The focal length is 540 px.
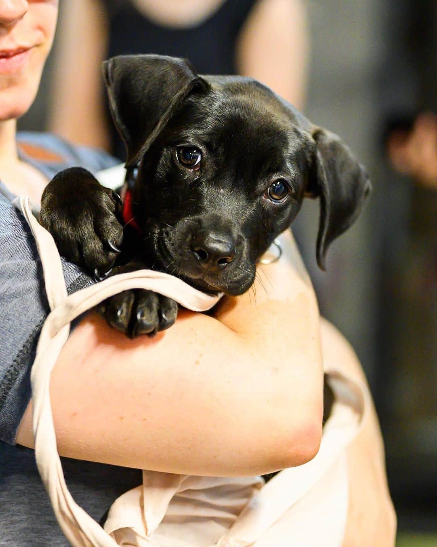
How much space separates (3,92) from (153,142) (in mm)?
358

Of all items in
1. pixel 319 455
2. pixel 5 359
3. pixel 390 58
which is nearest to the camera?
pixel 5 359

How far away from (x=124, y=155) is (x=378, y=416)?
2237 millimetres

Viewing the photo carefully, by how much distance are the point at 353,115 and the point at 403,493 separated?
7.57ft

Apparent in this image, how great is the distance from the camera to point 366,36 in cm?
326

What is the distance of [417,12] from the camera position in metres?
3.25

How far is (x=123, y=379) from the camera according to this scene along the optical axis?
0.83 m

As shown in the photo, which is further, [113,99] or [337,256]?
[337,256]

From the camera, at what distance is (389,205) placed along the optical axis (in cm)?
339

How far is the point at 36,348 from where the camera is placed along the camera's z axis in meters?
0.82

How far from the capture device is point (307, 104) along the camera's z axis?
322 cm

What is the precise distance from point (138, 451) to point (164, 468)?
6 centimetres

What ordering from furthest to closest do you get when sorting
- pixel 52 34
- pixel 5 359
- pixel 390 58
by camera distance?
pixel 390 58, pixel 52 34, pixel 5 359

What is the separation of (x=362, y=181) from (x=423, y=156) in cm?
184

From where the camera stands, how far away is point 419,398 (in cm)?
343

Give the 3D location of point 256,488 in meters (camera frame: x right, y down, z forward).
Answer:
(0.08, 0.44, 1.12)

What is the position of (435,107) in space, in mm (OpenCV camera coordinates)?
(1298, -992, 3236)

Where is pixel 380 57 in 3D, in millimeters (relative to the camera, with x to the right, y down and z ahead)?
(976, -1301, 3264)

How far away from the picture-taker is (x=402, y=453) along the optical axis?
3320 mm

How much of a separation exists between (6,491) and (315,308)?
0.69 m

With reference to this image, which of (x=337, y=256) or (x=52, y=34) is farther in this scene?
(x=337, y=256)

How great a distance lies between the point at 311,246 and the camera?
129 inches
